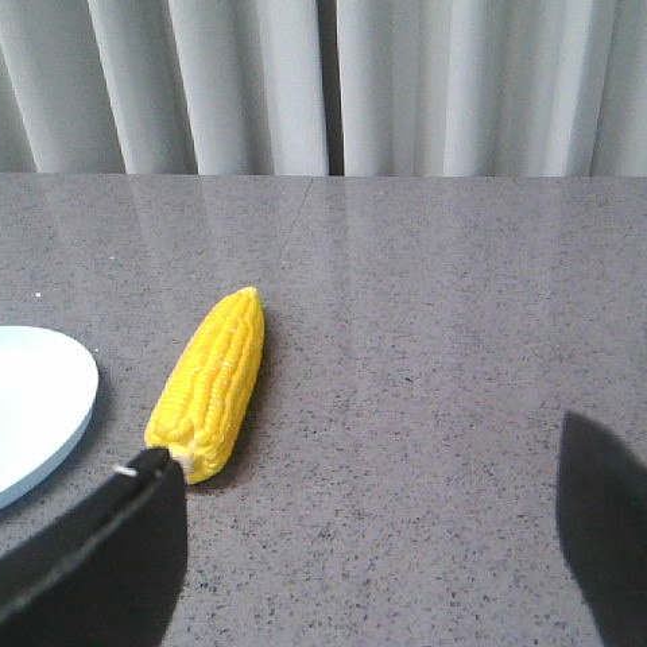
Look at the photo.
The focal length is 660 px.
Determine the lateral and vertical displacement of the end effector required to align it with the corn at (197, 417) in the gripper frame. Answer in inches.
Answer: 3.7in to the left, 4.4in down
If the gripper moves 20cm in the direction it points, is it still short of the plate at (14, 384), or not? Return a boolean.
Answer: true
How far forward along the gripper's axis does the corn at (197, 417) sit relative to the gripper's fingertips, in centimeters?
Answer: approx. 21.9cm
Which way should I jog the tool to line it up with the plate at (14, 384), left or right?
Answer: left
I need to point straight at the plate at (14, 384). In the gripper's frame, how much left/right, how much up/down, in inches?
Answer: 9.5in to the left, 5.4in down
